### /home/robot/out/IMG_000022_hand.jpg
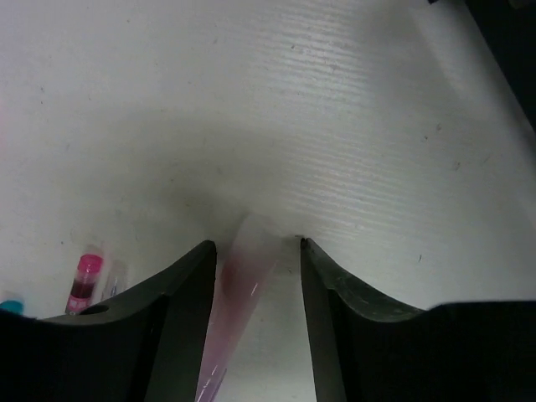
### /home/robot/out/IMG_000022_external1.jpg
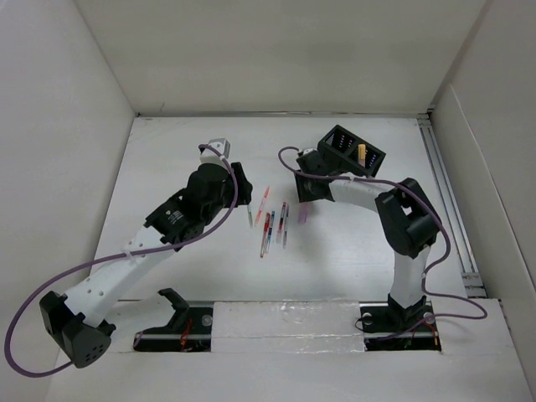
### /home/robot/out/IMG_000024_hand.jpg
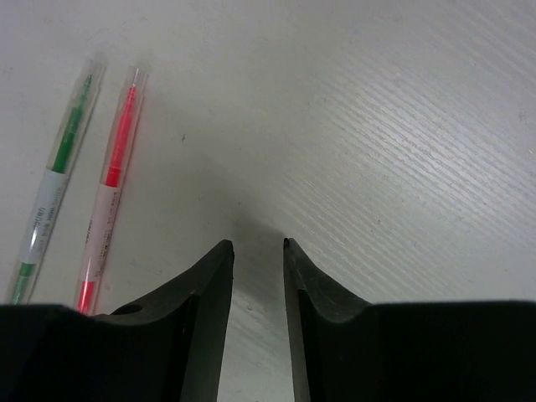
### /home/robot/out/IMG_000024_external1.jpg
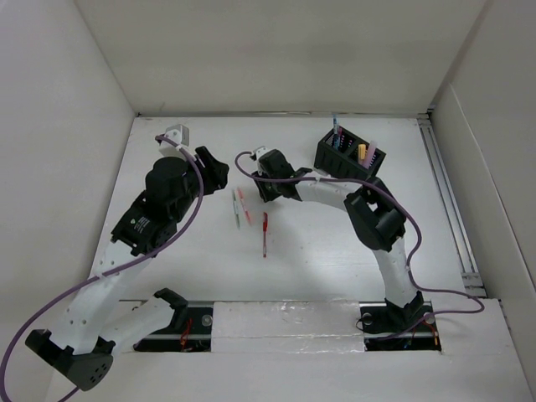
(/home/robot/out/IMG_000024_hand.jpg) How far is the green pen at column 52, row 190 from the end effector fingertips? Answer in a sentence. Measured from the fingertips, the green pen at column 52, row 190 is 103 millimetres away.
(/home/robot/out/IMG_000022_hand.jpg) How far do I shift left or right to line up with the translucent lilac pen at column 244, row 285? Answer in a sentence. With respect to the gripper tips, the lateral displacement of the translucent lilac pen at column 244, row 285 is 7 millimetres left.
